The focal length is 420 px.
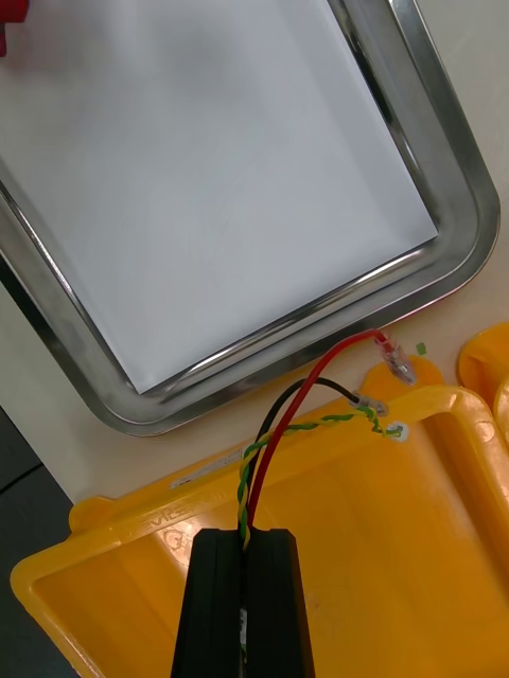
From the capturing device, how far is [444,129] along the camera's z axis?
0.198m

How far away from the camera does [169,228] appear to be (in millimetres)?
253

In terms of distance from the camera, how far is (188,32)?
223 mm

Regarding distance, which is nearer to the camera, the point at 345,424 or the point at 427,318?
the point at 345,424

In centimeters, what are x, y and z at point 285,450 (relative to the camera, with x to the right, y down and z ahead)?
(2.1, 5.8, 21.8)

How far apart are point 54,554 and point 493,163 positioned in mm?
343

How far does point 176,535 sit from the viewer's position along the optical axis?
32.0 cm

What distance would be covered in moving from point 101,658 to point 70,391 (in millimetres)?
190

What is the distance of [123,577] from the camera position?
33.2 cm

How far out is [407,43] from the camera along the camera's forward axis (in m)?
0.190

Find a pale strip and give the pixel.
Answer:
(213, 467)

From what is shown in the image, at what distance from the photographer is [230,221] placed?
0.816ft

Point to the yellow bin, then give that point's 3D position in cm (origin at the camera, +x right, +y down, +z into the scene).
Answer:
[413, 550], at (12.2, 15.4, 30.2)

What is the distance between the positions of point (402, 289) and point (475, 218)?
49 mm

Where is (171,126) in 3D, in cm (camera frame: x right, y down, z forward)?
(-4.2, -12.1, 23.7)

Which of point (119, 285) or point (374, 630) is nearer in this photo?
point (119, 285)

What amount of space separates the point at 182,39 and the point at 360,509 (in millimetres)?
314

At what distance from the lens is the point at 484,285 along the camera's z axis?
0.247 meters
